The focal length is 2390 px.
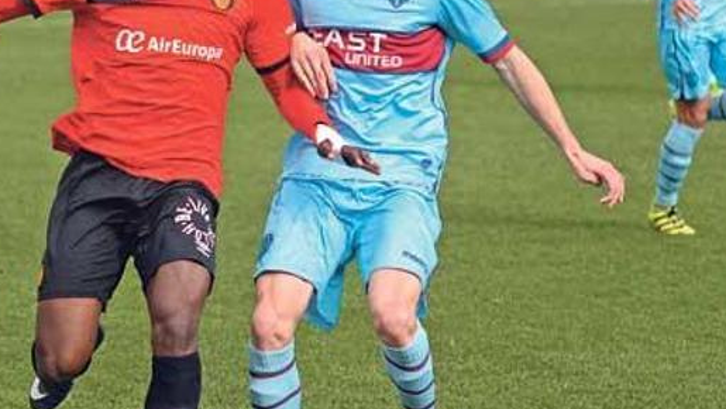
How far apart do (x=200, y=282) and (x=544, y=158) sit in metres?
9.62

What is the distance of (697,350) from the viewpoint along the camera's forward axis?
958 cm

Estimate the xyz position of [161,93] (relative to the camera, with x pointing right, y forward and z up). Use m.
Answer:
(-0.59, 7.01, 0.33)

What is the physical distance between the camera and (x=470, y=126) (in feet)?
60.2

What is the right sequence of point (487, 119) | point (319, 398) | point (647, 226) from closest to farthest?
point (319, 398), point (647, 226), point (487, 119)

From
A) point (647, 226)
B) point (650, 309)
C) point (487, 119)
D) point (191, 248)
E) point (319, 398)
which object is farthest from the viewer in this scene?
point (487, 119)

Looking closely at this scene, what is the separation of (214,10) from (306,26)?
1.28ft

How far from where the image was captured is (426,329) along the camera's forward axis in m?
10.1

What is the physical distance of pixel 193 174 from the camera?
705 cm

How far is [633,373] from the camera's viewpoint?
9.15 m

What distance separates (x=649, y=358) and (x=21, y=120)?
10.2 m

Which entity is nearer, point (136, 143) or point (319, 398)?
point (136, 143)

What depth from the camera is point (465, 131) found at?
1798cm

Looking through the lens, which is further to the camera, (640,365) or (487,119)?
(487,119)

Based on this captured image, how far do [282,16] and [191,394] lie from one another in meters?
1.17

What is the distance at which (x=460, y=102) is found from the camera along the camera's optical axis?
20004 mm

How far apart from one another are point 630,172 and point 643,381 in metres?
6.67

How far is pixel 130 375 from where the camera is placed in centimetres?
919

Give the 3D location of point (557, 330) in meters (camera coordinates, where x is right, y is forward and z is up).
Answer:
(0.82, 10.05, -0.53)

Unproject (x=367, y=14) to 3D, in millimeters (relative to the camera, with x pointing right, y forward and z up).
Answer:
(13, 7181, 571)

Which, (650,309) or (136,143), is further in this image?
(650,309)

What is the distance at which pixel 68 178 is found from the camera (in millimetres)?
7085

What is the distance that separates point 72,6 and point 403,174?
111 cm
